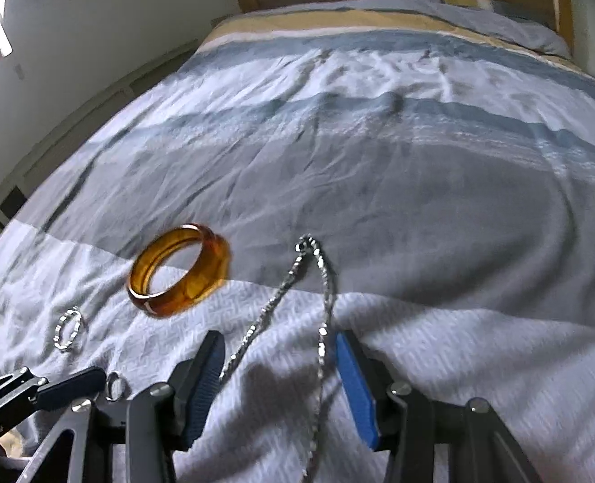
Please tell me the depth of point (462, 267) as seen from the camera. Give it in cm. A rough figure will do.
~13 centimeters
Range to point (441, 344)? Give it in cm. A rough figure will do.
~11 centimeters
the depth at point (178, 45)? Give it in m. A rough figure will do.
~1.33 meters
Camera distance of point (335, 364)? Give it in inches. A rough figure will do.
~4 inches
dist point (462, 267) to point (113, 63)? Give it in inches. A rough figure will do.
~65 inches
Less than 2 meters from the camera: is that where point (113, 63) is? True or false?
true
